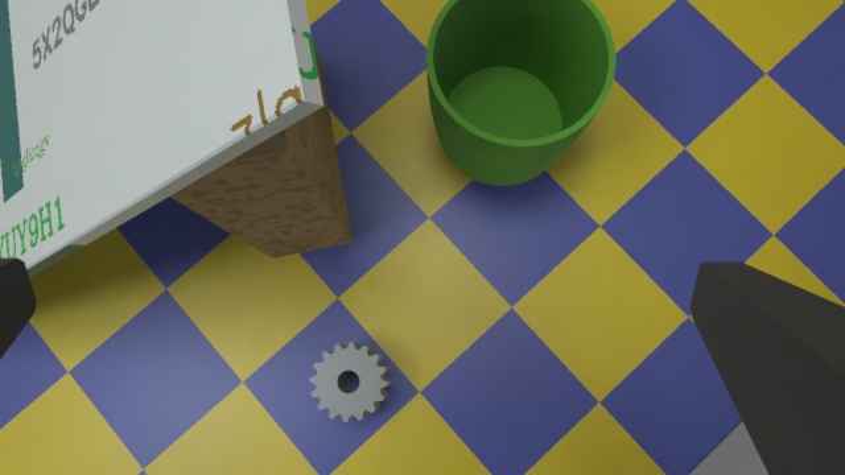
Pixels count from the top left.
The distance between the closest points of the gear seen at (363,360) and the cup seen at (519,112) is 7 centimeters.
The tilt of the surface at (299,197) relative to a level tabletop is 90°.
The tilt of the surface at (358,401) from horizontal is 0°.
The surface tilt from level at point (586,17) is 89°.
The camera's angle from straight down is 11°.
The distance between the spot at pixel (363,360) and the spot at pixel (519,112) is 11 centimeters.
